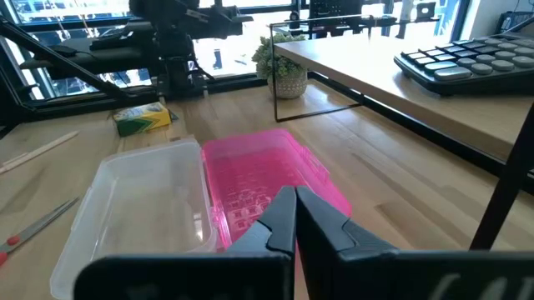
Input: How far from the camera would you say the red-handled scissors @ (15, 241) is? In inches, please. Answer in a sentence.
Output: From where the picture was taken, the red-handled scissors @ (15, 241) is about 11.4 inches away.
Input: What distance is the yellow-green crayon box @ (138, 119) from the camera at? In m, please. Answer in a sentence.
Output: From the viewpoint of this photo, the yellow-green crayon box @ (138, 119) is 0.510 meters away.
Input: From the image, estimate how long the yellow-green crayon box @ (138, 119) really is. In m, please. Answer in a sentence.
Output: From one end to the other, the yellow-green crayon box @ (138, 119) is roughly 0.094 meters.
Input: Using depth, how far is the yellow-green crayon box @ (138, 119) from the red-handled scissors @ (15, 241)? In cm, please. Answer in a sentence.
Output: The straight-line distance between the yellow-green crayon box @ (138, 119) and the red-handled scissors @ (15, 241) is 27.1 centimeters.
